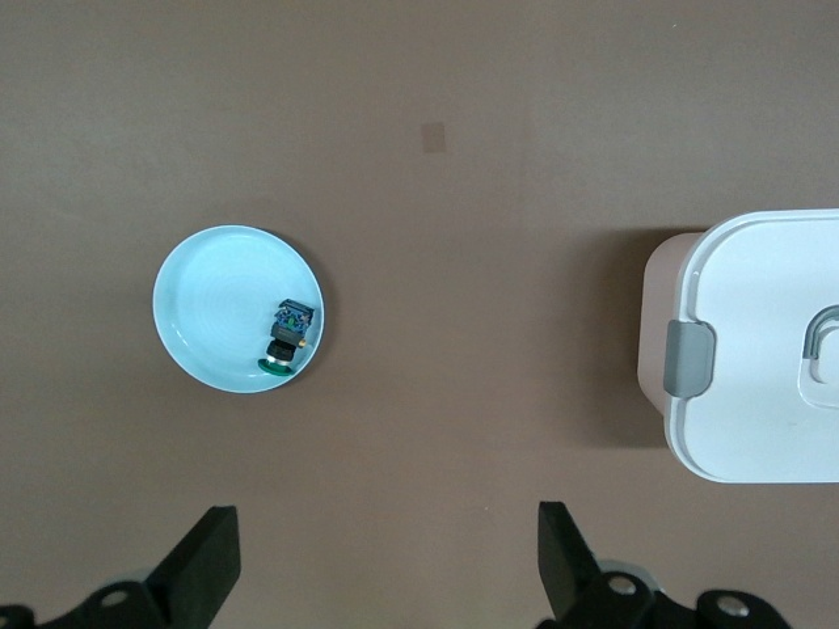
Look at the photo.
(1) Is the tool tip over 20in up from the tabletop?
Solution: No
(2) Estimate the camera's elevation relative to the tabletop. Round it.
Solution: 22in
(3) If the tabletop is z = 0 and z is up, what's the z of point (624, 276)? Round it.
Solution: 0in
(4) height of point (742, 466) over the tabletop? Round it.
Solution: 6in
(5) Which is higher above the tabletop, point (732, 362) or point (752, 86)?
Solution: Point (732, 362)
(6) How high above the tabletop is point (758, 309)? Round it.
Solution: 6in
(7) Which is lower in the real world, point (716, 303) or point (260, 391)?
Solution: Point (260, 391)
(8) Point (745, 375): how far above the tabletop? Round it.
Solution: 6in
